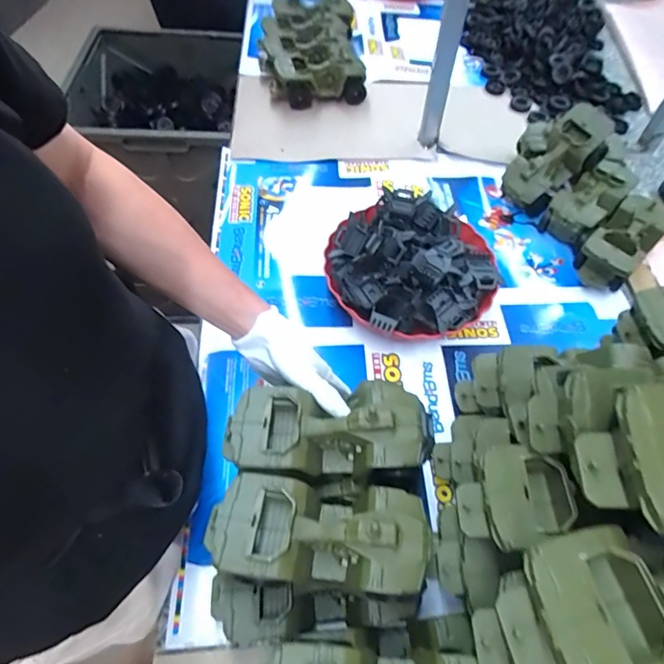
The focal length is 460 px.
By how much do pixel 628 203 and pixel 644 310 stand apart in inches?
10.95

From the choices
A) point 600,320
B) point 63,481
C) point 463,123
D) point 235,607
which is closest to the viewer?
point 63,481

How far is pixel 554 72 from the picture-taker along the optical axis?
37.99 inches

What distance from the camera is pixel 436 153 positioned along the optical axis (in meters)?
0.84

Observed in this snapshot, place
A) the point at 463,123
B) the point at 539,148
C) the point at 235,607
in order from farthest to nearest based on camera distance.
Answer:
1. the point at 463,123
2. the point at 539,148
3. the point at 235,607

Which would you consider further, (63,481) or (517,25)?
(517,25)

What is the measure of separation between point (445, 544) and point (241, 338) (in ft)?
0.90

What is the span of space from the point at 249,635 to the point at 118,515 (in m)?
0.16

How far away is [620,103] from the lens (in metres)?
0.96

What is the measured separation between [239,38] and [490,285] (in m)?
0.89

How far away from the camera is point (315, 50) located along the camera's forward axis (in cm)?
91.1

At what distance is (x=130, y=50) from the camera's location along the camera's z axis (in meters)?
1.19

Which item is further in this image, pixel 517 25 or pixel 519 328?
pixel 517 25

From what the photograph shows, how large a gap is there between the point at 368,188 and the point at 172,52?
2.478 feet

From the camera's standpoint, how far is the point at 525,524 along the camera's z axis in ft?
1.06

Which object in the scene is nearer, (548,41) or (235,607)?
(235,607)

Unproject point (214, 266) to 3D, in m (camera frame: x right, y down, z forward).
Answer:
(-0.107, -0.060, 0.439)

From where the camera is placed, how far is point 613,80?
1.01 metres

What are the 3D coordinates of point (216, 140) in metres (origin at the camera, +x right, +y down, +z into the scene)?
(-0.223, -0.378, 0.937)

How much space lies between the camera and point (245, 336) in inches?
18.13

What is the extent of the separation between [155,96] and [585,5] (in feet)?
3.53

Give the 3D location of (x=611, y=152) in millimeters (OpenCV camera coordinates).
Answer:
(482, -306, 763)

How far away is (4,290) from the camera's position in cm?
21.8
